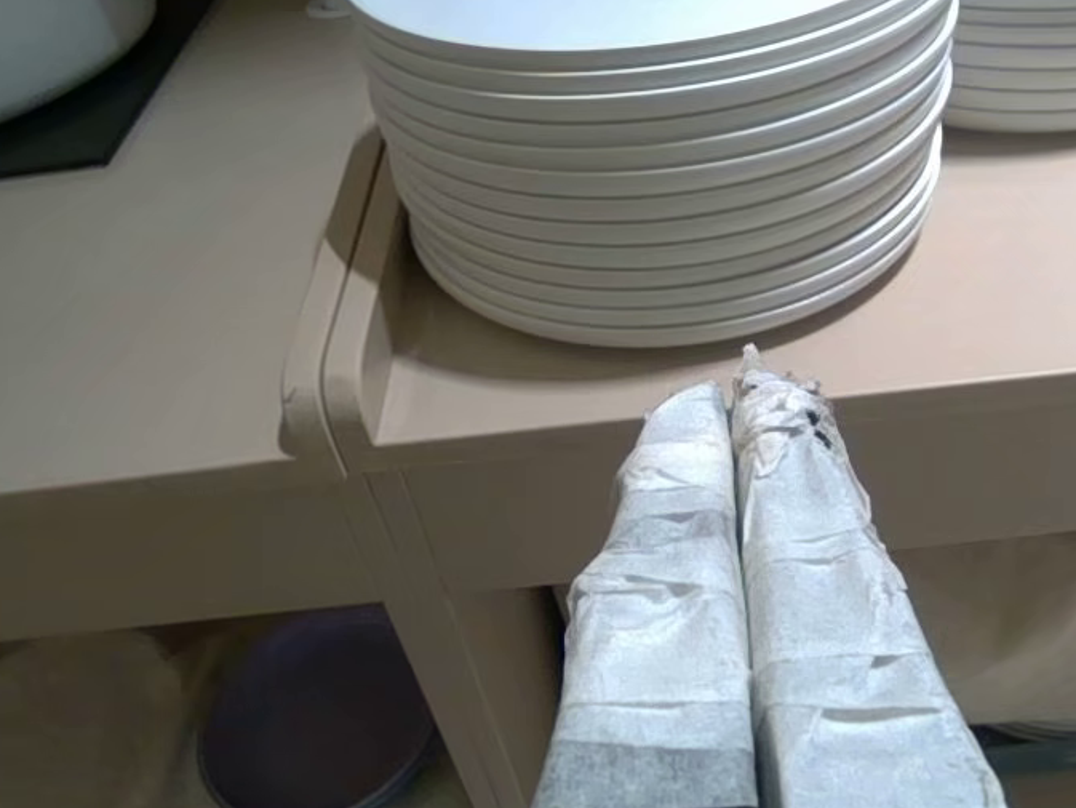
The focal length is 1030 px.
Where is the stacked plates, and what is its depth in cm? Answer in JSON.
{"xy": [657, 90], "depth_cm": 32.8}
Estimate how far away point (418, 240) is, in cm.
44.0
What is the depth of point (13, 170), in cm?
59.0
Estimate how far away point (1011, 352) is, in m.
0.39
